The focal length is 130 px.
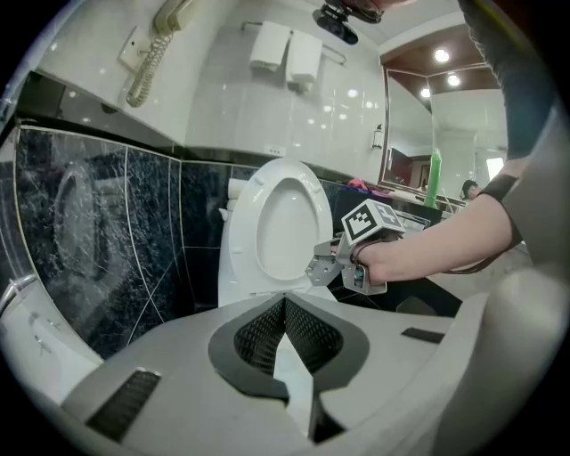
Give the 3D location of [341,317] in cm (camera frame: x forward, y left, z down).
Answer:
(6.5, -3.5, 5.4)

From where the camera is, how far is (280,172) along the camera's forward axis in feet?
1.288

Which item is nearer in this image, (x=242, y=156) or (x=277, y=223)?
(x=277, y=223)

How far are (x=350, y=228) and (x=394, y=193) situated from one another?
77.0cm

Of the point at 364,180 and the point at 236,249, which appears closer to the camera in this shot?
the point at 236,249

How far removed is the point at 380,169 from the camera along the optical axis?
0.780m

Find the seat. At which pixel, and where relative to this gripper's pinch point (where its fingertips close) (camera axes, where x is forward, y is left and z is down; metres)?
[285, 223], offset (0.342, -0.006, -0.054)

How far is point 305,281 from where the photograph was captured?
0.443 metres

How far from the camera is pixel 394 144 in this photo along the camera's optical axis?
71.3cm

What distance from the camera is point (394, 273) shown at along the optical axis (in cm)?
16.2

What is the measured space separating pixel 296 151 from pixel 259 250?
0.487 m

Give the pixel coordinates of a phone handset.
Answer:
(156, 50)

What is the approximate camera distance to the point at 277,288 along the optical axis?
0.413 m

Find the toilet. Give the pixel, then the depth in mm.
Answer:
[242, 240], 365 mm

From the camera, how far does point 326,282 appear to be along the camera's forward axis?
30.8 cm

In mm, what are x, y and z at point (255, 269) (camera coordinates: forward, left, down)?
(375, 76, 132)

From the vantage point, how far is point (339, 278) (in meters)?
0.986

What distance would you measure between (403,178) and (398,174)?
4.7cm

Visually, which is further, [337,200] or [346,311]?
[337,200]

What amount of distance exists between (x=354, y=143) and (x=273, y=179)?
0.629 meters
